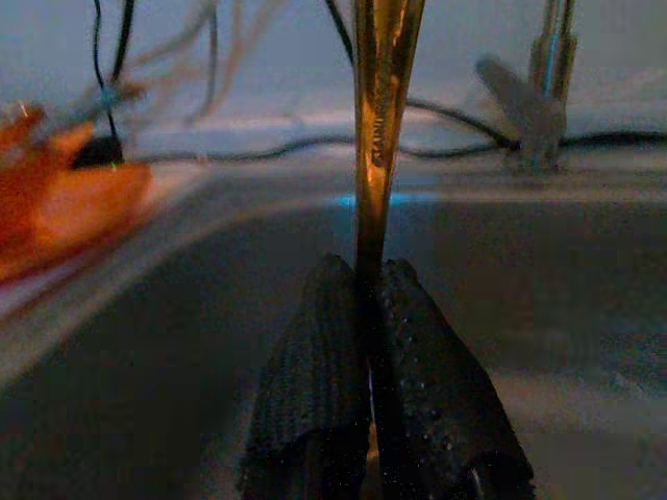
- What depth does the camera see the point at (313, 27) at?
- approx. 0.328 meters
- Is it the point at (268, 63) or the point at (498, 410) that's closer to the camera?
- the point at (498, 410)
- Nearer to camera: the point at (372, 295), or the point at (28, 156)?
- the point at (372, 295)
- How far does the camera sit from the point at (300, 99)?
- approx. 0.363 meters
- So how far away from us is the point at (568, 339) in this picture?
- approx. 0.301 meters
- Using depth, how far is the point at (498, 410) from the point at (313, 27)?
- approx. 0.334 meters
